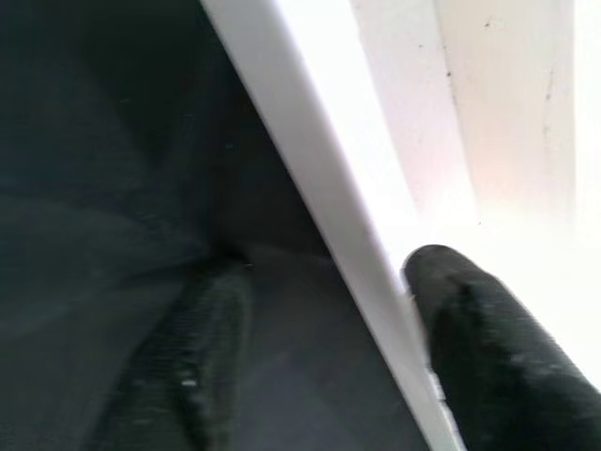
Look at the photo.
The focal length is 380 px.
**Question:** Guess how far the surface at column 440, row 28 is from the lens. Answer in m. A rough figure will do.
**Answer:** 0.12 m or so.

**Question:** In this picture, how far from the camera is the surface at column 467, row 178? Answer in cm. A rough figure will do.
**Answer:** The depth is 14 cm.

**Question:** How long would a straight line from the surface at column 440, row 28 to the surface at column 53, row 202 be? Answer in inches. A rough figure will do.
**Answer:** Best guess: 5 in.

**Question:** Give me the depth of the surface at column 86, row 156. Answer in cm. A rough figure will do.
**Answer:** The depth is 8 cm.

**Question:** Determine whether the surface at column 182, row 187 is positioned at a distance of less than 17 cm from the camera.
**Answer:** Yes

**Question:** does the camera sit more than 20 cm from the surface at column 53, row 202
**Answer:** No

